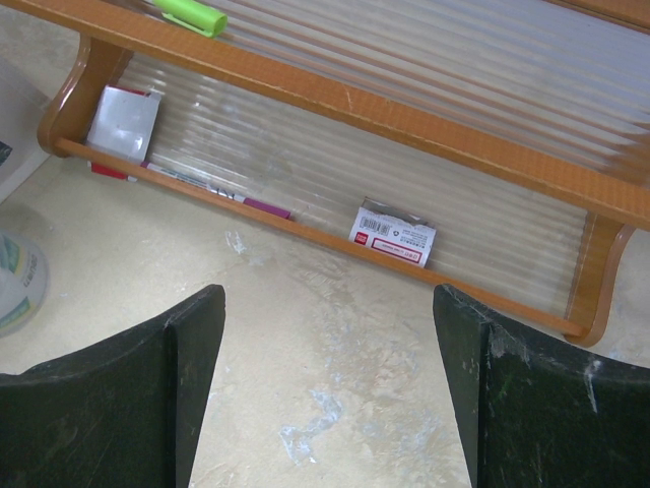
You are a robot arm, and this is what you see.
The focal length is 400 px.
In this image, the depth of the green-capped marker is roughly 8.6 inches.
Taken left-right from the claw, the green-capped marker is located 2.9 inches left.
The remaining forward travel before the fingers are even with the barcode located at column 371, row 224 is 5.9 inches.
